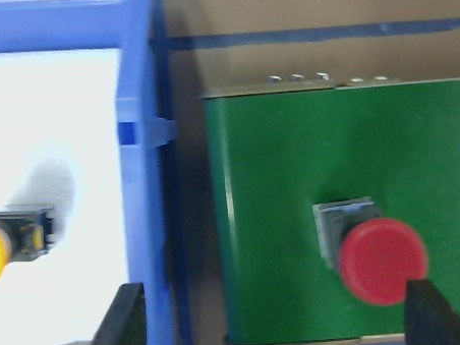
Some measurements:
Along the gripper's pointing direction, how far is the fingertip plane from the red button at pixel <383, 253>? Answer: ~67 mm
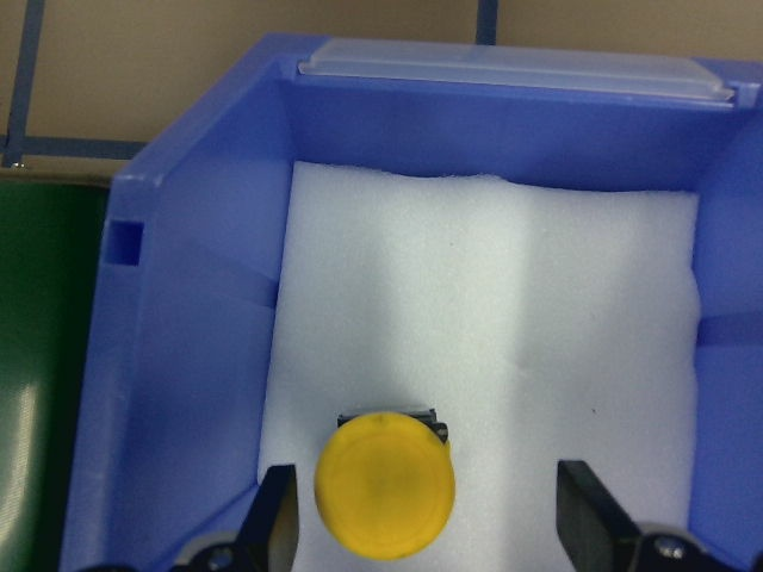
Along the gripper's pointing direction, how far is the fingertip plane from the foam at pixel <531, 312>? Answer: ~72 mm
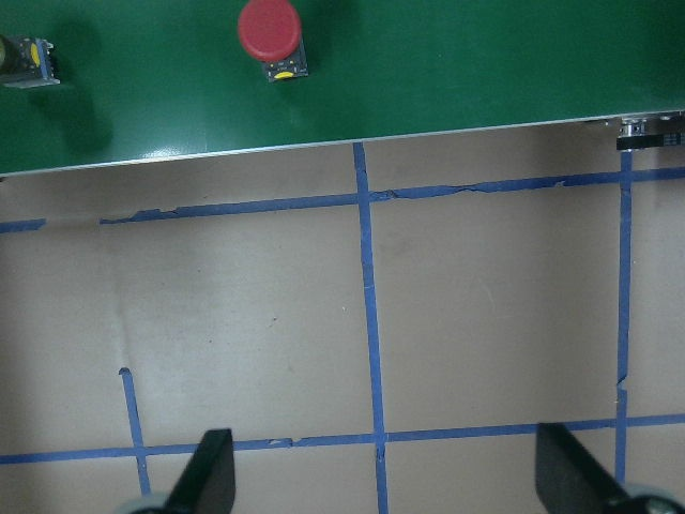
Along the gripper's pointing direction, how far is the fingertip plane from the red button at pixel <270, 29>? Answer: ~166 mm
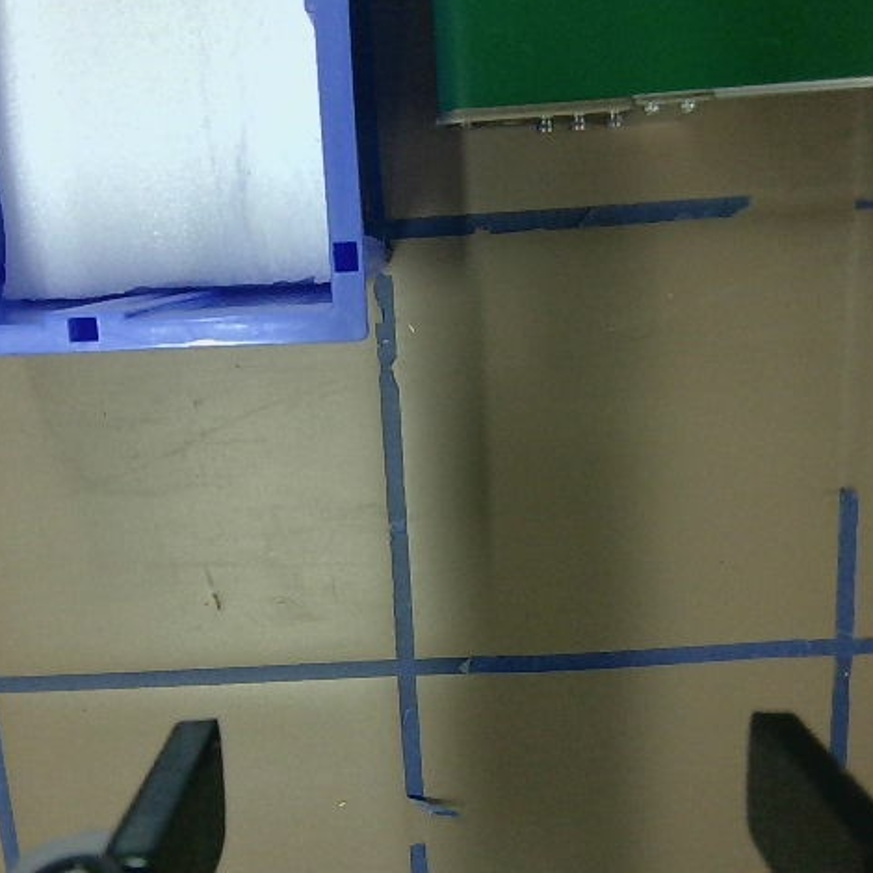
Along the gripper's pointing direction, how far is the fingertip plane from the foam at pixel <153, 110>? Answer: ~255 mm
